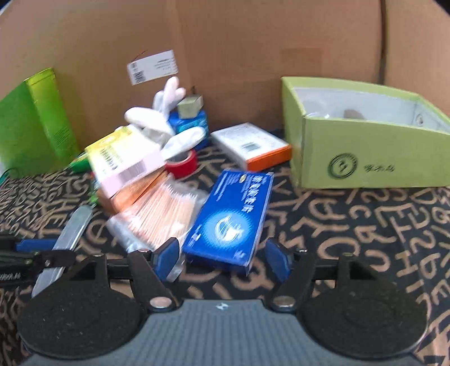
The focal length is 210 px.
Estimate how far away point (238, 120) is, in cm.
34.2
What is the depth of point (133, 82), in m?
0.296
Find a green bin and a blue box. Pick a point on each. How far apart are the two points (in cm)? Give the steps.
Green bin: at (362, 157), depth ≈ 18.0 cm
Blue box: at (231, 216), depth ≈ 18.1 cm
Gap across the image ≈ 15.1 cm
Depth gap = 18.1 - 18.0 = 0.1 cm
Distance = √(gap across the image² + depth gap²) = √(15.1² + 0.1²) = 15.1 cm
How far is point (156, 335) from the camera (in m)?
0.042
